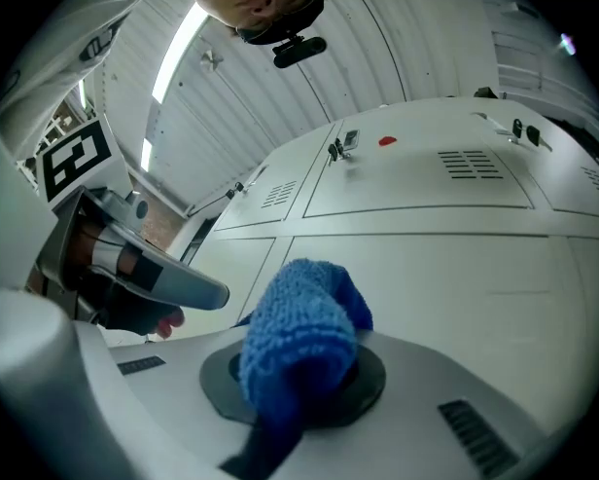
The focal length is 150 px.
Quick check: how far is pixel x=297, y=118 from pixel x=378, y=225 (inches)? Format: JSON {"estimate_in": 68}
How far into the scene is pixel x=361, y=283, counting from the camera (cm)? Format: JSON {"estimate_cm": 11}
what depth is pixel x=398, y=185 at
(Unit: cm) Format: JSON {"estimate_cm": 14}
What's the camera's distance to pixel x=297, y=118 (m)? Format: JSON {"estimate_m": 1.30}
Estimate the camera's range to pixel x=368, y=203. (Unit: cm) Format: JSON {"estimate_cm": 15}
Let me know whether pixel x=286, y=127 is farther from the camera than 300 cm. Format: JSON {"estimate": false}
